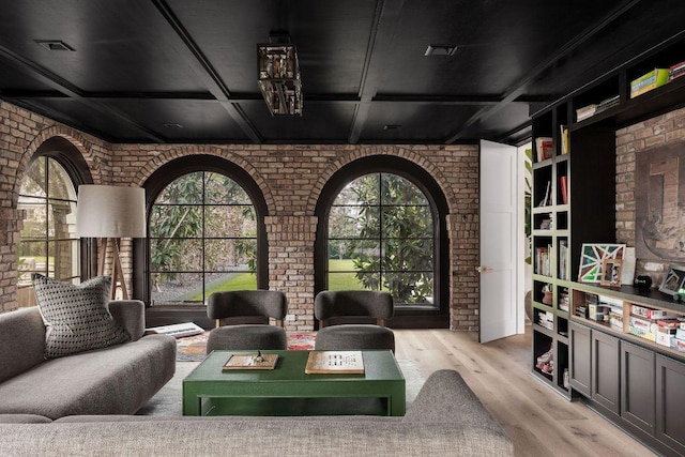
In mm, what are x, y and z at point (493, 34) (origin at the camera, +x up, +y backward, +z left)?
(1235, -3121, -966)

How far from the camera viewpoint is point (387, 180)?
705cm

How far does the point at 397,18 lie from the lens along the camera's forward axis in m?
2.79

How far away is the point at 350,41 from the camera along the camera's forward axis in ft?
10.6

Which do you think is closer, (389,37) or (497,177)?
(389,37)

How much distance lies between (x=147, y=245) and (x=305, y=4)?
494 cm

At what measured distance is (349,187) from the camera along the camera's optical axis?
743 centimetres

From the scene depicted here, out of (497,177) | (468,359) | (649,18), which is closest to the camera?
(649,18)

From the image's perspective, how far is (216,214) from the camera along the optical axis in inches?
271

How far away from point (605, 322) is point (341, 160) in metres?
3.93

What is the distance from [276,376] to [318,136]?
13.1 ft

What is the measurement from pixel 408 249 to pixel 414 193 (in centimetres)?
83

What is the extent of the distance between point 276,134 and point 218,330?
282 cm

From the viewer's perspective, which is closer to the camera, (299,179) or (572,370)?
(572,370)

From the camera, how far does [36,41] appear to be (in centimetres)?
323

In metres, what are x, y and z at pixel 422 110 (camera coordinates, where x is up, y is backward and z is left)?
(1.20, -5.01, -0.82)

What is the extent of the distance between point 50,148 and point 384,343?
4.11m

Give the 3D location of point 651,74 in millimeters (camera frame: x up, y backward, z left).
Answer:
(989, -3143, -1982)

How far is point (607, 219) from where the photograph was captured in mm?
4055

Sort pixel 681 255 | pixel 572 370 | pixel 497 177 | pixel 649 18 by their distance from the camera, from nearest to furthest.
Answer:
pixel 649 18 < pixel 681 255 < pixel 572 370 < pixel 497 177

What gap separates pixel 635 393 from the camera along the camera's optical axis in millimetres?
3205

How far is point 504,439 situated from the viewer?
132cm

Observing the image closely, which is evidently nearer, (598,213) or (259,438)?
(259,438)
